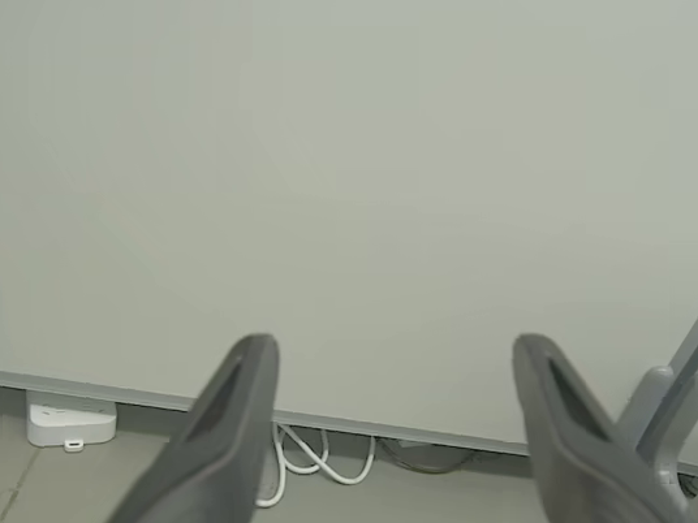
Operator: Can you measure point (460, 93) to point (18, 495) in m? Answer in a sentence.
Robot: The distance is about 0.605 metres.
Operator: quick q: point (517, 514) under 2 metres from the cam?
Robot: Yes
Operator: Range to point (460, 93) in m? Answer in a sentence.
Robot: I'd say 0.610 metres.
Operator: What distance is point (95, 388) from the camera at in m? Tell me briefly.
Robot: About 0.734 metres.
Operator: Camera distance of point (352, 117) in m? Tell me briefly.
Robot: 0.614 metres, roughly.
Operator: Give me the range from the camera to point (520, 42). (Unit: m) Answer in a sentence.
Robot: It's roughly 0.593 metres from the lens.
Operator: Calculate the distance from point (52, 187) to point (95, 388). (Unit: m) Tell me briefly.
Robot: About 0.237 metres, straight-line.
